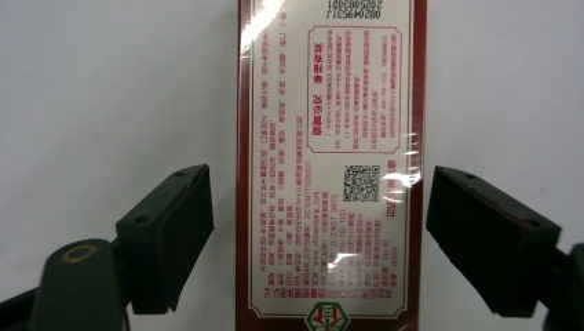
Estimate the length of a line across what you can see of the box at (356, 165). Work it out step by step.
Physical size ≈ 6.4 cm
Endpoints: (239, 164), (422, 166)
Size in the image = √((422 - 239)² + (166 - 164)²) = 183 px
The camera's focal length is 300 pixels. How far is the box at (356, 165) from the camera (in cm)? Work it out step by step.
Distance = focal length × physical size / size in the image = 300 × 6.4 / 183 = 10.5 cm
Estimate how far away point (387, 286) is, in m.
0.111
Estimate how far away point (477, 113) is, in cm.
16.0
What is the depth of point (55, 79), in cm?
13.4
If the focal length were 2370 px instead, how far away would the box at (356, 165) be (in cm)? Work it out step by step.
Distance = focal length × physical size / size in the image = 2370 × 6.4 / 183 = 82.9 cm
